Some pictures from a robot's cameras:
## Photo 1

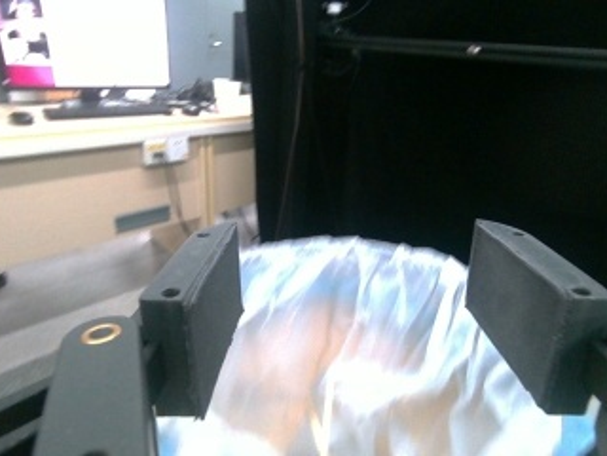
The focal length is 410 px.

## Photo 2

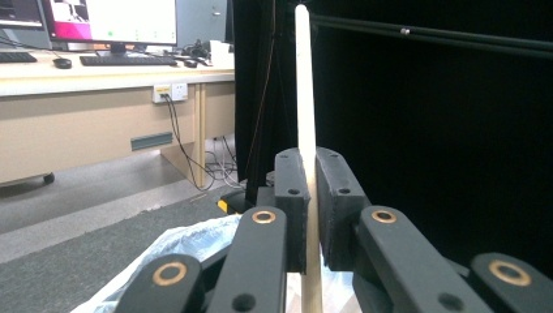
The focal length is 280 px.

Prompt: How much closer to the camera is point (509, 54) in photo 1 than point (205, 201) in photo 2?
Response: 68.2 cm

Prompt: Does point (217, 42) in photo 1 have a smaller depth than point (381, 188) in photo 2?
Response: no

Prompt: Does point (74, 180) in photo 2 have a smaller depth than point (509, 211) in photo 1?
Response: no

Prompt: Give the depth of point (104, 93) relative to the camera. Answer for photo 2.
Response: 122.4 cm

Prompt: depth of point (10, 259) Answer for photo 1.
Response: 131.7 cm

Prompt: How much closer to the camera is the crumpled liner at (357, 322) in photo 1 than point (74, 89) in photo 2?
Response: 79.0 cm

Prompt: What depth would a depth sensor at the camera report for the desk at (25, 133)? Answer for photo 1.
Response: 123.4 cm

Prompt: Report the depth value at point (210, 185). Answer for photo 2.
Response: 183.1 cm

